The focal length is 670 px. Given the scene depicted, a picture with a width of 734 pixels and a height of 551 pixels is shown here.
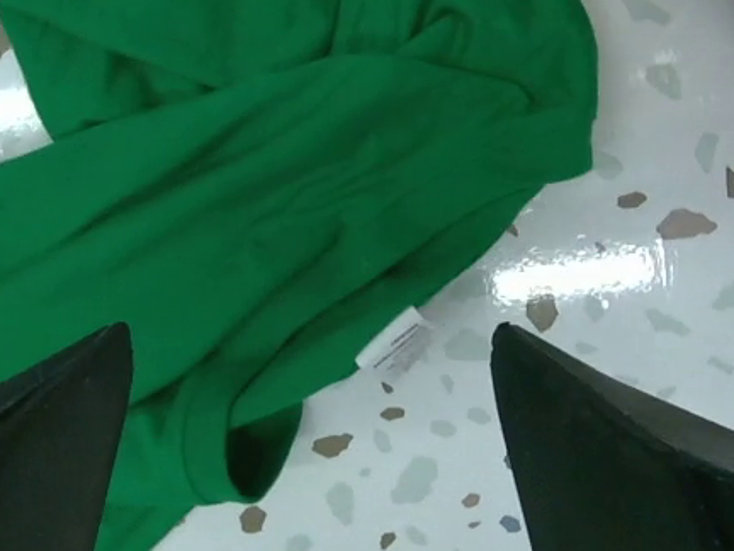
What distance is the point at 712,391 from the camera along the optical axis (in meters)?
0.28

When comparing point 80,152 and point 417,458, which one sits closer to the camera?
point 80,152

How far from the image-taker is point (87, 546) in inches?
4.61

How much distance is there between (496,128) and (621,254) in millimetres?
72

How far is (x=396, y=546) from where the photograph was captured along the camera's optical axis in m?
0.31

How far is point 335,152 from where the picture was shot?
25.0 centimetres

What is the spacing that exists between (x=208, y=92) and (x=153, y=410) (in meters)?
0.13

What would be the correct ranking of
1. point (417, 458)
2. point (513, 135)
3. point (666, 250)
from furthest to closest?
point (417, 458)
point (666, 250)
point (513, 135)

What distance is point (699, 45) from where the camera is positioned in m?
0.24

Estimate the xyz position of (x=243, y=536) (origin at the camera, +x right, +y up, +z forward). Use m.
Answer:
(-0.059, -0.125, 0.317)

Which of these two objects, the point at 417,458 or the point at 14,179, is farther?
the point at 417,458

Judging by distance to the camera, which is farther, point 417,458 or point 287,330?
point 417,458

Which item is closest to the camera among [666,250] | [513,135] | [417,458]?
[513,135]

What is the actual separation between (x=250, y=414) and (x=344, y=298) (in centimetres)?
5.8

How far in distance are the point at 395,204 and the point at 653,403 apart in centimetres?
16.5

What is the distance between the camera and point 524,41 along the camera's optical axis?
0.24 meters

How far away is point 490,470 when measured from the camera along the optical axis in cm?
29.7

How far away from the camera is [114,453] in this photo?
134 millimetres

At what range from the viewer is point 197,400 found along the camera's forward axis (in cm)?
26.6

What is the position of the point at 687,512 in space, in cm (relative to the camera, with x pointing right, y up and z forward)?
(3.4, -2.5, 7.4)

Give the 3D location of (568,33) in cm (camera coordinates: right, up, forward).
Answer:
(7.0, 8.4, 23.6)

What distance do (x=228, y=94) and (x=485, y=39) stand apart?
94mm

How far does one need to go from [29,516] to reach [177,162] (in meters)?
0.17
